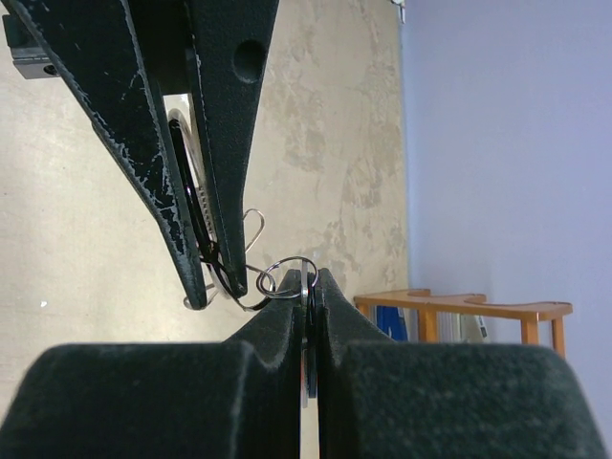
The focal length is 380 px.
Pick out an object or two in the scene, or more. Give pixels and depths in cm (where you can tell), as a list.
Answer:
- keys (194,214): 11.3 cm
- keyring (287,277)

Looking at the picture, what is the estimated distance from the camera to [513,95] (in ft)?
2.125

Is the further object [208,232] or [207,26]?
[208,232]

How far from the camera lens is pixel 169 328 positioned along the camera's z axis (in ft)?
1.516

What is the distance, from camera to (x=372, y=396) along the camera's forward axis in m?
0.031

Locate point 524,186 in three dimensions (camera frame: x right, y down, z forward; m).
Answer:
(0.358, -0.080, 0.629)

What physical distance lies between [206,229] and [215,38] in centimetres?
5.7

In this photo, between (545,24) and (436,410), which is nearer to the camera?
(436,410)

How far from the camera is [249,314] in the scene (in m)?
0.532

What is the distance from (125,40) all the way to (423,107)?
79.1 cm

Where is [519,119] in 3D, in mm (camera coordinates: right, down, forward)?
(356, -198, 638)

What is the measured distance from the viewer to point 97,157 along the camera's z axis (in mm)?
423

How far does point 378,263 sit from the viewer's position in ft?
2.320

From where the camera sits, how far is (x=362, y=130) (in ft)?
2.308

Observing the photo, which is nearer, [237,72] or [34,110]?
[237,72]

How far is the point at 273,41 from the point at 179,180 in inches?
22.26

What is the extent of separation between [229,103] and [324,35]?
0.650 meters

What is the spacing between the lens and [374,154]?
719 millimetres
